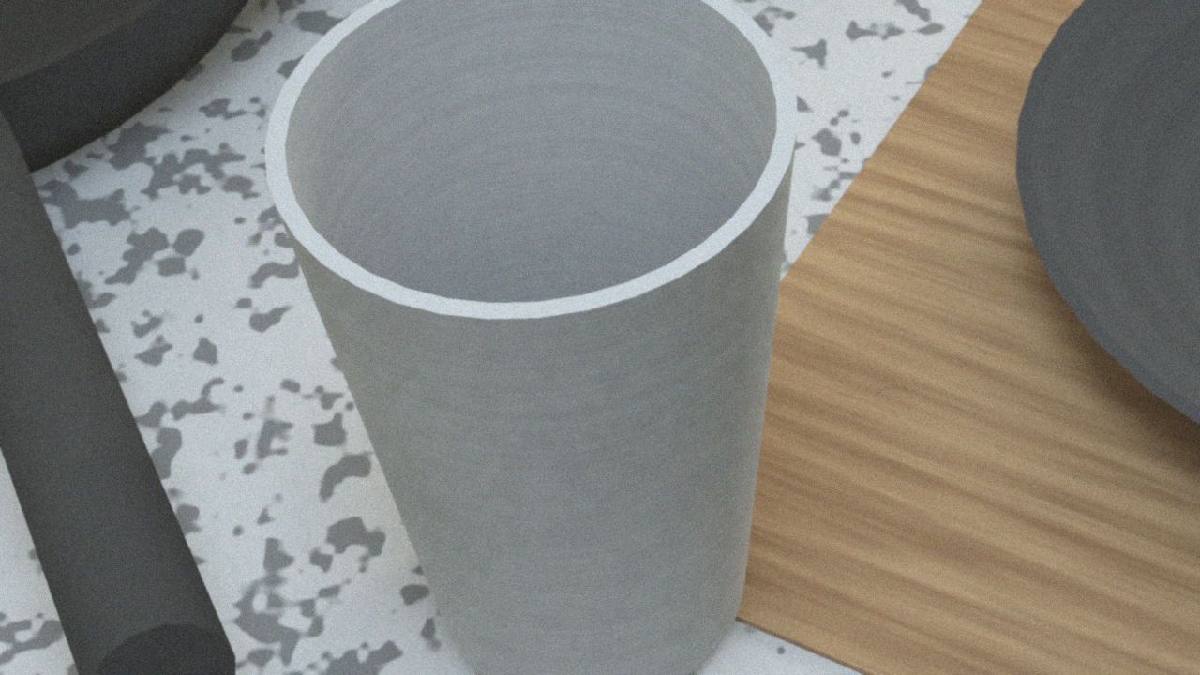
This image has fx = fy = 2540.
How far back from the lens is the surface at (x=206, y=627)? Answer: approx. 368 millimetres
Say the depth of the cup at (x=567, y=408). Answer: approx. 365 millimetres
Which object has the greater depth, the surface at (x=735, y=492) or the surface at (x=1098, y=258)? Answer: the surface at (x=1098, y=258)
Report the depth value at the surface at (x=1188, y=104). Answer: approx. 513 millimetres
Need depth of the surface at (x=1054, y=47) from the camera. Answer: approx. 506 millimetres
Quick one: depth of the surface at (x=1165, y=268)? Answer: approx. 484 millimetres
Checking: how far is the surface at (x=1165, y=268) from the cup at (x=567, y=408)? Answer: approx. 166 millimetres
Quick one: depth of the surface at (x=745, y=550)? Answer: approx. 435 millimetres
